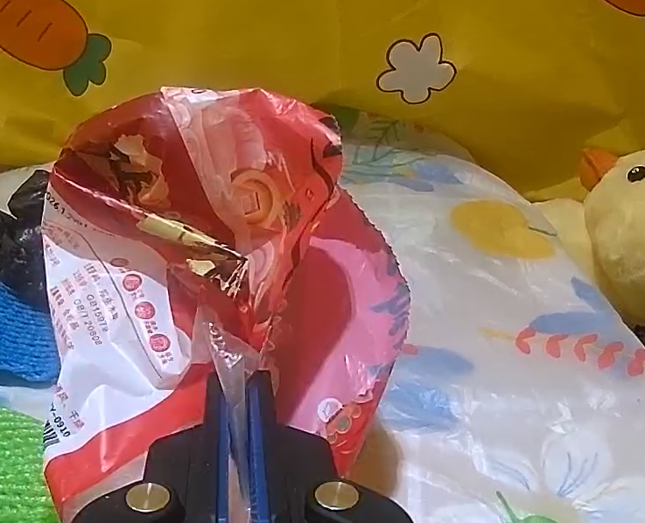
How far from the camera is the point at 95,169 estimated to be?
0.470 ft

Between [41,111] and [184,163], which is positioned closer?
[184,163]

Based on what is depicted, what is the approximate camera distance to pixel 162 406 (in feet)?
0.44

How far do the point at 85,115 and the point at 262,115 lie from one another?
0.40 m

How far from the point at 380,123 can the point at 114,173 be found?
0.38 metres

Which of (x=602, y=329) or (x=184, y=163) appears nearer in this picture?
(x=184, y=163)

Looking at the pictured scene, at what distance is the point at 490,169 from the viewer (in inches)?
20.64

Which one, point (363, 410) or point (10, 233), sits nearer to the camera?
point (363, 410)

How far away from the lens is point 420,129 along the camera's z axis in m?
0.48

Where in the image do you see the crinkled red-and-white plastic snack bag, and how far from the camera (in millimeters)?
(186, 249), 143 millimeters

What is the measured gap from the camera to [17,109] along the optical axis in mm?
434

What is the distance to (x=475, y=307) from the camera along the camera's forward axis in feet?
1.00

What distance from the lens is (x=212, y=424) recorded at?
10.2 centimetres

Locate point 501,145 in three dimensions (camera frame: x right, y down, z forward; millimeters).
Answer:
(179, -112, 504)

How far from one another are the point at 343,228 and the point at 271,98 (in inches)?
1.57

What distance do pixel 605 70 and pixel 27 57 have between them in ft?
1.90

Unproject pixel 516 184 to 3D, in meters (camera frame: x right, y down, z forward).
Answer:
(0.205, -0.080, 0.538)

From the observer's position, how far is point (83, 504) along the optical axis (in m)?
0.12
